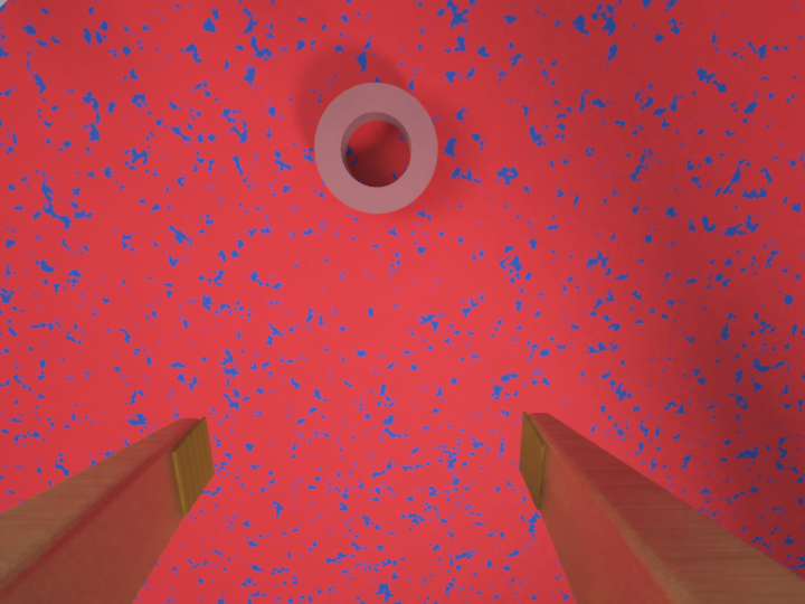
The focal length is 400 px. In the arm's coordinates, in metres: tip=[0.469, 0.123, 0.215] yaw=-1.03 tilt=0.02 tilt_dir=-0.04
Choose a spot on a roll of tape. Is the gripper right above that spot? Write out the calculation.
Roll of tape: pixel (360, 113)
Spot straight below the gripper: (381, 317)
Offset right in the image ≈ -0.006 m
Offset up in the image ≈ 0.099 m
Image right, in the arm's axes = (cos(yaw), sin(yaw)) = (cos(-1.03), sin(-1.03)) = (0.515, -0.857)
Image up, in the arm's axes = (-sin(yaw), cos(yaw)) = (0.857, 0.515)
Move = offset right × image right + offset up × image up = -0.006 × (0.515, -0.857) + 0.099 × (0.857, 0.515) = (0.082, 0.056) m
New position = tip + move = (0.469, 0.123) + (0.082, 0.056) = (0.551, 0.179) m
Length of the move = √(0.082² + 0.056²) = 0.099 m
Lined up (within 0.02 m)? 0.099 ≥ 0.02, so no
